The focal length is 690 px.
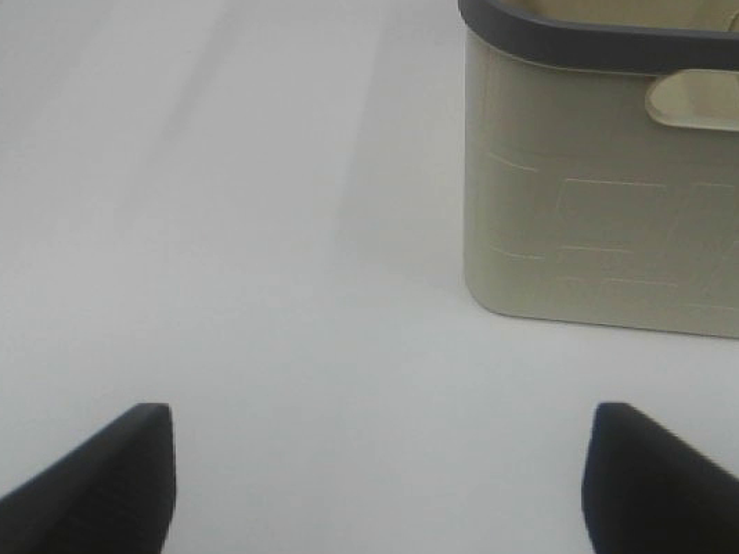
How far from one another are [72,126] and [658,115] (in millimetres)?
435

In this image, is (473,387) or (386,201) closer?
(473,387)

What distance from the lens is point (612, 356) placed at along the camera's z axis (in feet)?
1.335

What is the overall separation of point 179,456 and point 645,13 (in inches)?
16.94

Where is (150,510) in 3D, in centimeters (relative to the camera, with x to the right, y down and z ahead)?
(-3.4, 3.6, 10.8)

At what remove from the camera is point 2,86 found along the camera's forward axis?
1.886 ft

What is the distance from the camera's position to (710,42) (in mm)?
258

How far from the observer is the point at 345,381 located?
0.400 m

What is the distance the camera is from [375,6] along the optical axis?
64.2cm

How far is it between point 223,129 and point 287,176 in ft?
0.246

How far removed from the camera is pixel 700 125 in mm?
287

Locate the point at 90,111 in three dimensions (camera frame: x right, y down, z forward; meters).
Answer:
(-0.220, -0.131, 0.554)

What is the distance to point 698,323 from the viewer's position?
403mm

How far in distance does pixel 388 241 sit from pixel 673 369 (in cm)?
19.1

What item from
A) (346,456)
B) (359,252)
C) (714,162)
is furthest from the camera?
(359,252)

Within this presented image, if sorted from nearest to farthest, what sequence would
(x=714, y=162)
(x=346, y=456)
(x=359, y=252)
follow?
(x=714, y=162) → (x=346, y=456) → (x=359, y=252)

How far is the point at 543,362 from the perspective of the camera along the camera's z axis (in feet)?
1.330

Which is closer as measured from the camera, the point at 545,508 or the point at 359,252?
the point at 545,508

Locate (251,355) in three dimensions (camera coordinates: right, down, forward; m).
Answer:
(-0.070, 0.046, 0.412)

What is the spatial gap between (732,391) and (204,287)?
32.0 centimetres

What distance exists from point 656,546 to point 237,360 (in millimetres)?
336

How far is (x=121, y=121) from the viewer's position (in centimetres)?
54.7

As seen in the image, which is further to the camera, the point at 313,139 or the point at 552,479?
the point at 313,139
